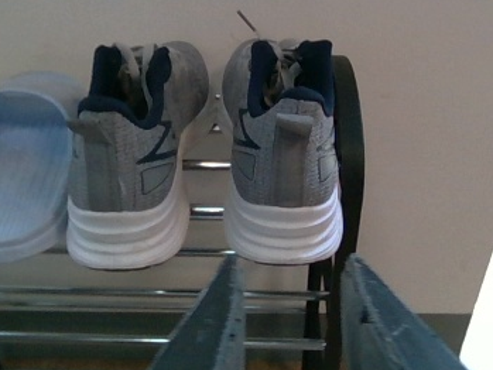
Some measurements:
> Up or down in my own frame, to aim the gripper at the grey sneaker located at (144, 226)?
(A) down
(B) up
A
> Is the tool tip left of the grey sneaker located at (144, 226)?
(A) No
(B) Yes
A
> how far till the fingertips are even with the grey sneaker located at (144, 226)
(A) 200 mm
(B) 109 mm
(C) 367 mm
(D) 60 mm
A
